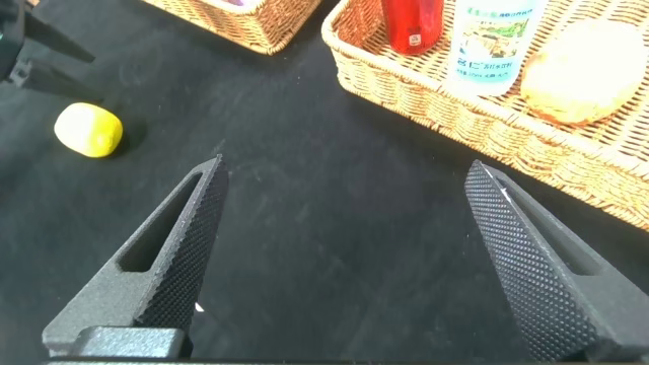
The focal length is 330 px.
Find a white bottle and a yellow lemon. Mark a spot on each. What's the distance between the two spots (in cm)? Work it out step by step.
White bottle: pixel (494, 23), depth ≈ 22.6 cm
Yellow lemon: pixel (88, 130), depth ≈ 39.2 cm
Offset in the image plane ≈ 40.2 cm
Depth offset = 39.2 − 22.6 = 16.6 cm
Straight-line distance = √(offset in the image plane² + depth offset²) = √(40.2² + 16.6²) = 43.5 cm
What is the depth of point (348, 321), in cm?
27.0
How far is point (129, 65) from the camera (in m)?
0.479
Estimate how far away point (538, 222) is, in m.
0.097
